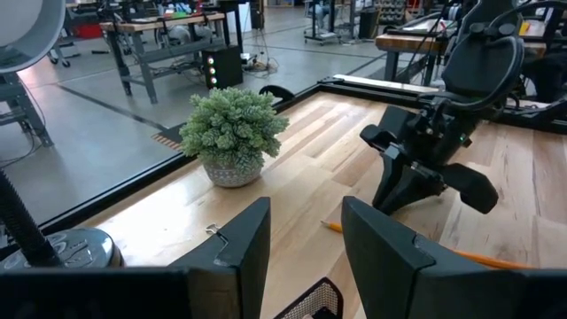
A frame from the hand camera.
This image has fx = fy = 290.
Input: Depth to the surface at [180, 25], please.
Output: Around 346.2 centimetres.
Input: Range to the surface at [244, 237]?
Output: Around 7.3 centimetres.
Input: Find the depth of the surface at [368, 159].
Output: Around 50.4 centimetres.
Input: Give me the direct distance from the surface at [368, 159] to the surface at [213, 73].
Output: Around 344.6 centimetres.
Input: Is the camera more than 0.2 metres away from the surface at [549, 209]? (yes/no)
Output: Yes.
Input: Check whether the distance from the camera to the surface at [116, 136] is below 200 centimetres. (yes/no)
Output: No.
